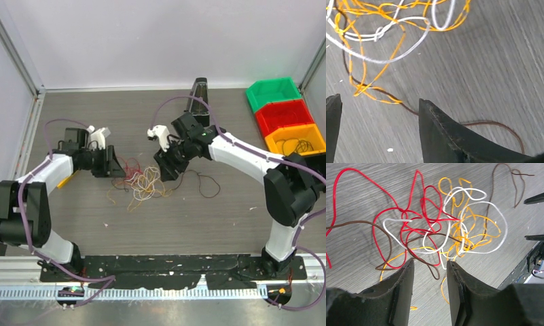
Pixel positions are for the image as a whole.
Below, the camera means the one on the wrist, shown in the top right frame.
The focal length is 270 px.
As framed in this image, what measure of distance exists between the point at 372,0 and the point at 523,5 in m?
0.119

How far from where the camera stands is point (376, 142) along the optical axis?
0.252 metres

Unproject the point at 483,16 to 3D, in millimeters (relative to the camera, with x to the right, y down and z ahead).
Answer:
(36, -51, 218)

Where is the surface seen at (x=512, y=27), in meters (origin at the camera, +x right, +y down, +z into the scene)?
(0.058, -0.042, 0.218)

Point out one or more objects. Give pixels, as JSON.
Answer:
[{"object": "cables", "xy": [386, 0]}]

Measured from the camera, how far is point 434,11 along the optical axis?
0.719 ft

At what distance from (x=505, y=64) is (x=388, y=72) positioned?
97 mm

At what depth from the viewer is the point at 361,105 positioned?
24.4cm

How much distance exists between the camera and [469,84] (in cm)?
23.1

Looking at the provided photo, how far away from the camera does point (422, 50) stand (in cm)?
22.8

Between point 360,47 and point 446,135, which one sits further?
point 360,47

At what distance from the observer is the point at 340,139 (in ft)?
0.834

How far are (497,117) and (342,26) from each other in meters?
0.156

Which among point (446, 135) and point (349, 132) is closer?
point (446, 135)

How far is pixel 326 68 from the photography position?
238 mm

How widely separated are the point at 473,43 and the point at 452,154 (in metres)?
0.154

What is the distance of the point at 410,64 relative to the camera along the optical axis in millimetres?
231

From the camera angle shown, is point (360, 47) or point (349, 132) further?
point (349, 132)
